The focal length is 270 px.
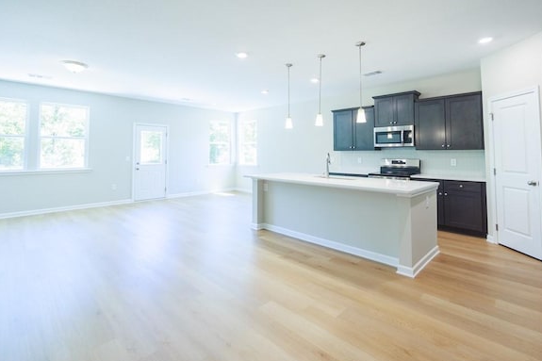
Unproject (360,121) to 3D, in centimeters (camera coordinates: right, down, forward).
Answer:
(115, -76, 349)

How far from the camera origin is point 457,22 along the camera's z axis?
302cm

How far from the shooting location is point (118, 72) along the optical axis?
15.7ft

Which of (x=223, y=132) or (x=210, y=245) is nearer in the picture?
(x=210, y=245)

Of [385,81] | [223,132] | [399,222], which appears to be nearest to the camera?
[399,222]

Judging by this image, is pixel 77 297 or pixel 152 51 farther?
pixel 152 51

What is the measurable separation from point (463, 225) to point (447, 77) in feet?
8.67

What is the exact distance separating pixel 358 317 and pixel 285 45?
330 cm

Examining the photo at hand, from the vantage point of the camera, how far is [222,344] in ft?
5.81

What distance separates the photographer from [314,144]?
7070 mm

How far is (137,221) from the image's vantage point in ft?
16.9

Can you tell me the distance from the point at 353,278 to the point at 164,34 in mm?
3590

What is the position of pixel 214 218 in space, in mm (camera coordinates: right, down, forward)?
(-1143, 763, 5410)

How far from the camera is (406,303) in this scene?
228cm

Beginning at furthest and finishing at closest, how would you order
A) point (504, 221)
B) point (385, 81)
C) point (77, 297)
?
point (385, 81) > point (504, 221) > point (77, 297)

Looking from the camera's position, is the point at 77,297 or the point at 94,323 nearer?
the point at 94,323

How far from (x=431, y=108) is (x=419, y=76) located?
726mm

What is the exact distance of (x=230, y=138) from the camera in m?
9.43

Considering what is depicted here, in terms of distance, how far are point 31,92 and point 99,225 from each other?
131 inches

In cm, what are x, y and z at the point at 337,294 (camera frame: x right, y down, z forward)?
(61, 104, 243)

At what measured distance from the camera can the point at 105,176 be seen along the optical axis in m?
6.60

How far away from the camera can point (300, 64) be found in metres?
4.40

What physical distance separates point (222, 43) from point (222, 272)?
115 inches
